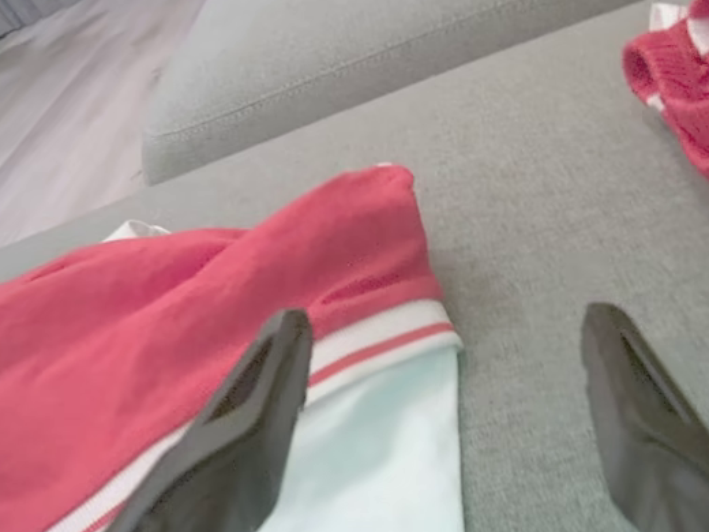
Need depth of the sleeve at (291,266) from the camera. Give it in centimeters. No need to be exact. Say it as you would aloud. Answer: Twenty-two centimetres
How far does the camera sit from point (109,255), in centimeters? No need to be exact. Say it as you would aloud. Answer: Twenty-seven centimetres
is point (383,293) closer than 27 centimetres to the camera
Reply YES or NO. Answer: YES
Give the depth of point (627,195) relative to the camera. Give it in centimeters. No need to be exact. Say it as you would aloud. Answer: Twenty-four centimetres
